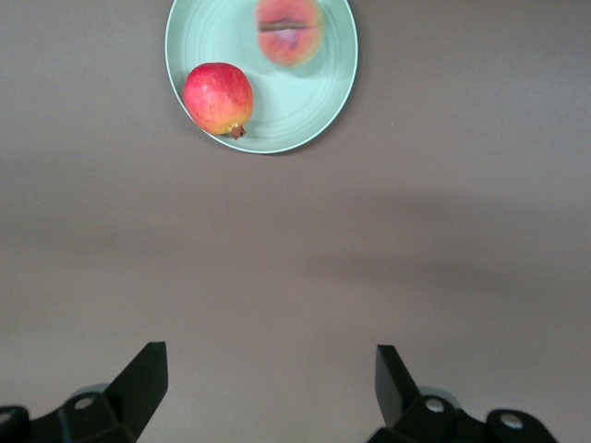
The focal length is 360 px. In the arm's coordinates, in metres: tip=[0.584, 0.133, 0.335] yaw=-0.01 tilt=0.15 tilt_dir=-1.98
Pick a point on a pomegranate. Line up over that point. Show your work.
Pomegranate: pixel (218, 97)
Where the gripper would land: (301, 204)
Offset right in the image ≈ -0.084 m
Offset up in the image ≈ 0.135 m
Image right, in the arm's axes = (cos(yaw), sin(yaw)) = (cos(-0.01), sin(-0.01)) = (1.000, -0.010)
Image up, in the arm's axes = (-sin(yaw), cos(yaw)) = (0.010, 1.000)
Move = offset right × image right + offset up × image up = -0.084 × (1.000, -0.010) + 0.135 × (0.010, 1.000) = (-0.083, 0.136) m
Target = tip + move = (0.584, 0.133) + (-0.083, 0.136) = (0.501, 0.269) m
Distance to move = √((-0.083)² + 0.136²) = 0.159 m
Already lined up (within 0.02 m)? 0.159 ≥ 0.02, so no
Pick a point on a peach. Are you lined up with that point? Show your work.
Peach: pixel (290, 25)
Where the gripper would land: (301, 204)
Offset right in the image ≈ -0.006 m
Offset up in the image ≈ 0.205 m
Image right, in the arm's axes = (cos(yaw), sin(yaw)) = (cos(-0.01), sin(-0.01)) = (1.000, -0.010)
Image up, in the arm's axes = (-sin(yaw), cos(yaw)) = (0.010, 1.000)
Move = offset right × image right + offset up × image up = -0.006 × (1.000, -0.010) + 0.205 × (0.010, 1.000) = (-0.004, 0.205) m
Target = tip + move = (0.584, 0.133) + (-0.004, 0.205) = (0.580, 0.338) m
Distance to move = √((-0.004)² + 0.205²) = 0.205 m
Lined up (within 0.02 m)? 0.205 ≥ 0.02, so no
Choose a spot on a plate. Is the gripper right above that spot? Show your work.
Plate: pixel (300, 99)
Where the gripper would land: (301, 204)
Offset right in the image ≈ 0.002 m
Offset up in the image ≈ 0.137 m
Image right, in the arm's axes = (cos(yaw), sin(yaw)) = (cos(-0.01), sin(-0.01)) = (1.000, -0.010)
Image up, in the arm's axes = (-sin(yaw), cos(yaw)) = (0.010, 1.000)
Move = offset right × image right + offset up × image up = 0.002 × (1.000, -0.010) + 0.137 × (0.010, 1.000) = (0.003, 0.137) m
Target = tip + move = (0.584, 0.133) + (0.003, 0.137) = (0.587, 0.270) m
Distance to move = √(0.003² + 0.137²) = 0.137 m
Lined up (within 0.02 m)? 0.137 ≥ 0.02, so no
